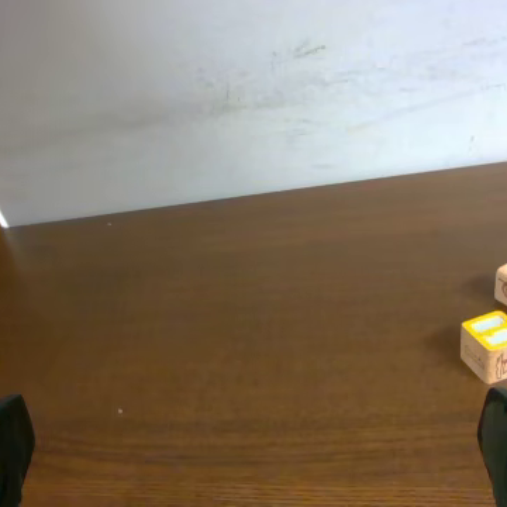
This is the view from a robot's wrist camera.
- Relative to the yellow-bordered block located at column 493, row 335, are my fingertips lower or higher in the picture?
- lower
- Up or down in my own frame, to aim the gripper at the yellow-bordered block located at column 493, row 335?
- down
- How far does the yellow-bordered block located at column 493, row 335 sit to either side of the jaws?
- 14.8 centimetres to the right
